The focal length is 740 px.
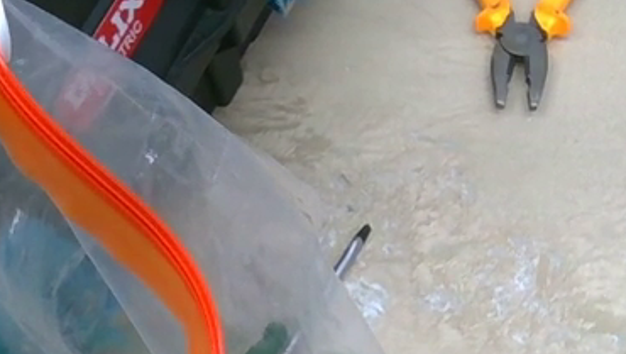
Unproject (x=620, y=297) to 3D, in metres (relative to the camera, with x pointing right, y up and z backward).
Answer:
(0.146, -0.058, -0.366)

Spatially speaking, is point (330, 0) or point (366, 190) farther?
point (330, 0)

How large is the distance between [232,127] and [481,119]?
0.136 meters

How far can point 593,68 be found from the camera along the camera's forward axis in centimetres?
41.9

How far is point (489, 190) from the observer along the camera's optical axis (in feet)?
1.296

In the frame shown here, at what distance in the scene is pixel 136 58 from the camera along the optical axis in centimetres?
29.9

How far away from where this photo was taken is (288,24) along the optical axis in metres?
0.451

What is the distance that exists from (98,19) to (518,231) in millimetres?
230

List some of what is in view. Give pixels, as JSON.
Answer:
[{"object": "clear zip-top bag", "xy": [171, 332]}]

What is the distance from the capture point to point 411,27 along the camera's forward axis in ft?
1.447

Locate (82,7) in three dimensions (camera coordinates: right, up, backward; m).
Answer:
(-0.084, 0.061, -0.266)

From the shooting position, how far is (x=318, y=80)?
1.419 feet

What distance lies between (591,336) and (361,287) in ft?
0.362

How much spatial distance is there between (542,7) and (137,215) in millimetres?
347

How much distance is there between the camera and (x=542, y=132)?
0.406m

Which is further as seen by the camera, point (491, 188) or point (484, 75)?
point (484, 75)

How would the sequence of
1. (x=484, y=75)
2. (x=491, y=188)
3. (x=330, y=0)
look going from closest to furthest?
(x=491, y=188) → (x=484, y=75) → (x=330, y=0)

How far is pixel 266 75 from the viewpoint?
43.7cm
